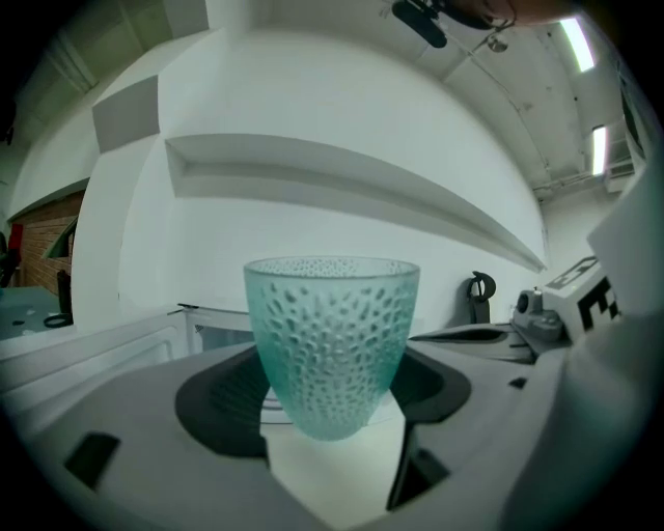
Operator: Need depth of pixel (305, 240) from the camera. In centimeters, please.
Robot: Close to 52.7 cm.
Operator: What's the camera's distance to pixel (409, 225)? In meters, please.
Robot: Around 0.651 m.
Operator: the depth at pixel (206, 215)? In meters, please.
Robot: About 0.439 m.
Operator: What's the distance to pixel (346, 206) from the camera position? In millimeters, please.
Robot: Somewhere near 571 mm.
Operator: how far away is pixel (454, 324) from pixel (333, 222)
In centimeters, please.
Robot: roughly 87.8 cm
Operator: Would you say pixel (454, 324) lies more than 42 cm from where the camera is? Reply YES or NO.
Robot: YES.
